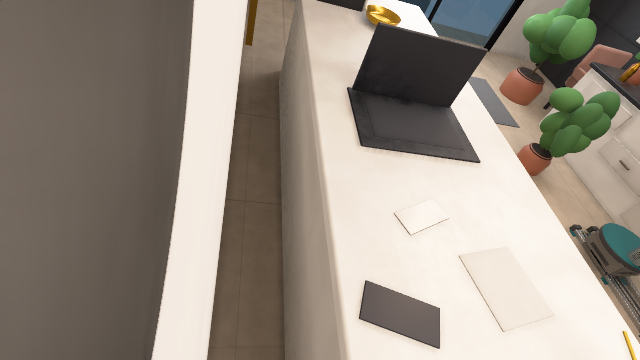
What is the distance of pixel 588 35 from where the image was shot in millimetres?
3561

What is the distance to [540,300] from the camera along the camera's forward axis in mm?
1139

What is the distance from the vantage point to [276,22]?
405.8 centimetres

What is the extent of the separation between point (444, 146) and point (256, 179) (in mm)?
1329

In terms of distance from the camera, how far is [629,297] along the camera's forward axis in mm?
2597

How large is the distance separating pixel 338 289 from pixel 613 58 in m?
4.927

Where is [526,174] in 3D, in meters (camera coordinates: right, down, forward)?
(0.990, -0.026, 1.627)

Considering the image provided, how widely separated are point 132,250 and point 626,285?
140.76 inches

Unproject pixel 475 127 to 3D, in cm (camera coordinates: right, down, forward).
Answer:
(82.0, -27.7, 178.8)

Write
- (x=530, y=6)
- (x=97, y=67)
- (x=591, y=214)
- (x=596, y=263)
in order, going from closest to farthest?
(x=97, y=67) < (x=596, y=263) < (x=591, y=214) < (x=530, y=6)

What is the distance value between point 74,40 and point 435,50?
1538 millimetres

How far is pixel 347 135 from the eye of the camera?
1.448 metres

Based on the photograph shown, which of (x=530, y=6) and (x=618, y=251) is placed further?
(x=530, y=6)

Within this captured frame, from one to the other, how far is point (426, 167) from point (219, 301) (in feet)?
4.103

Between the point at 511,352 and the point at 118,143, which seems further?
the point at 511,352

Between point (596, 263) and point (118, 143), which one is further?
point (596, 263)

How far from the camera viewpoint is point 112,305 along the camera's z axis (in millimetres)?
463

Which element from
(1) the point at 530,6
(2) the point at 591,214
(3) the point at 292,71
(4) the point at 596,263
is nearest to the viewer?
(3) the point at 292,71

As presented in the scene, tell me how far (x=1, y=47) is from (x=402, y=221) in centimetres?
113.6

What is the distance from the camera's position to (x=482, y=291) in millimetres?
1098

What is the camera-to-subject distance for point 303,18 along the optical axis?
2.101 meters

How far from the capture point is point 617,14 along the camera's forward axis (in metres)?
4.418

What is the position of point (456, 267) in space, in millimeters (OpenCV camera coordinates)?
(459, 294, 1140)
